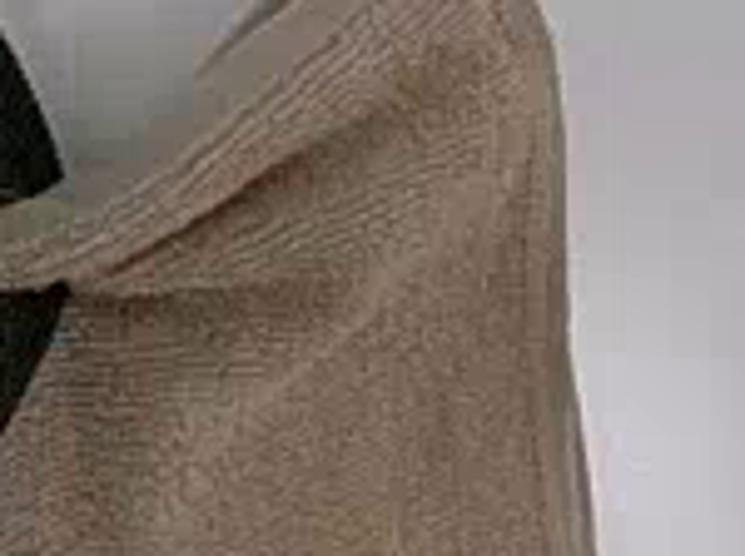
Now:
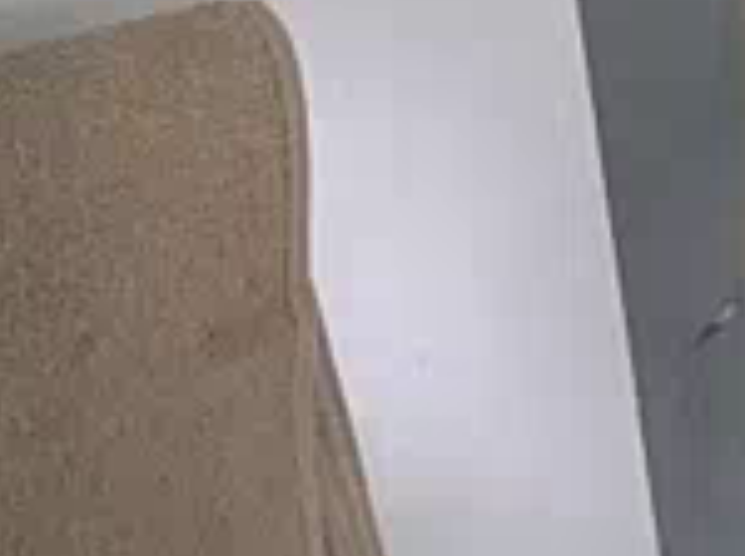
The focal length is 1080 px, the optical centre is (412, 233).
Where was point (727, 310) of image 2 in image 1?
out of view
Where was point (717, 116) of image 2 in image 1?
out of view
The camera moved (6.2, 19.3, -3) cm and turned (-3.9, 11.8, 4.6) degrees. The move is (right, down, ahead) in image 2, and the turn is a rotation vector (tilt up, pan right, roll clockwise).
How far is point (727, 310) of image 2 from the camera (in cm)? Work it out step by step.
Same point in image 1: out of view, so can't triangulate
Estimated depth ~ 228.4 cm
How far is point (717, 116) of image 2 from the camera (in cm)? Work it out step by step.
Same point in image 1: out of view, so can't triangulate
Estimated depth ~ 213.8 cm
